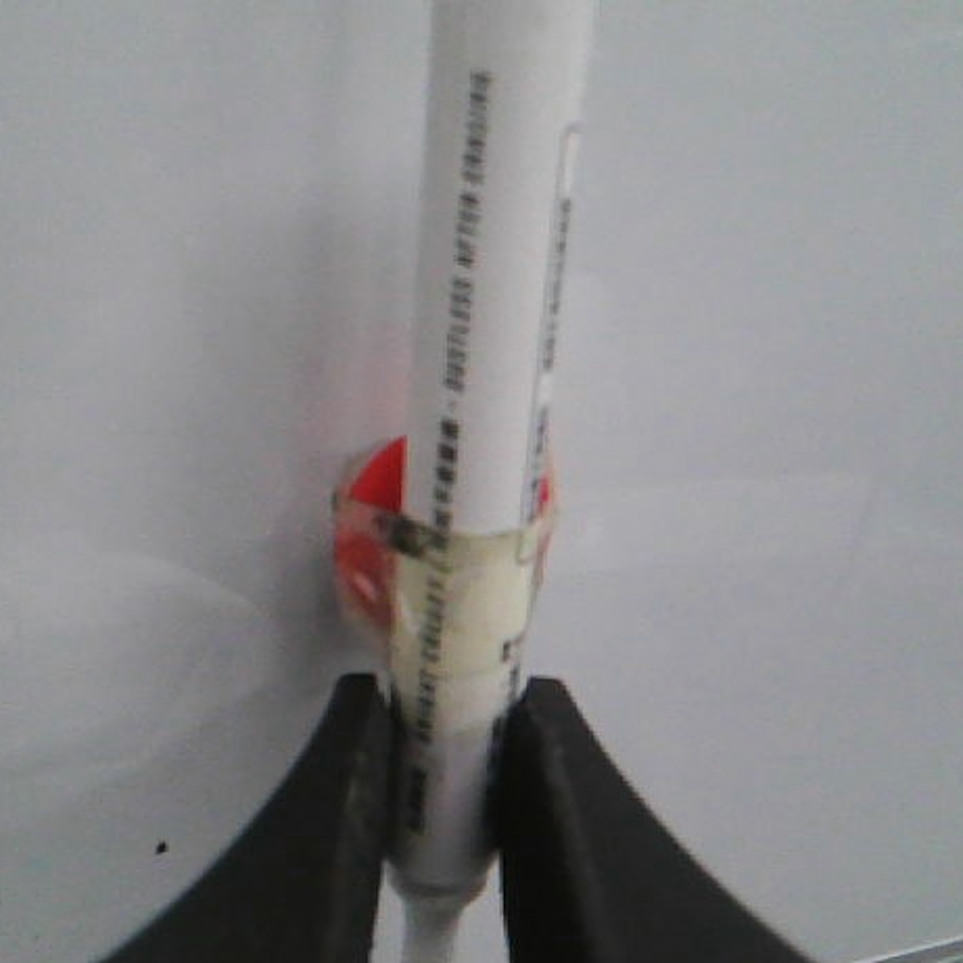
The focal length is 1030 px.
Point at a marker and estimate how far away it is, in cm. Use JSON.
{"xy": [506, 57], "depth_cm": 9.0}
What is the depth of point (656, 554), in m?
0.17
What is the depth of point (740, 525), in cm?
17.8
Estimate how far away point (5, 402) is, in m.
0.13
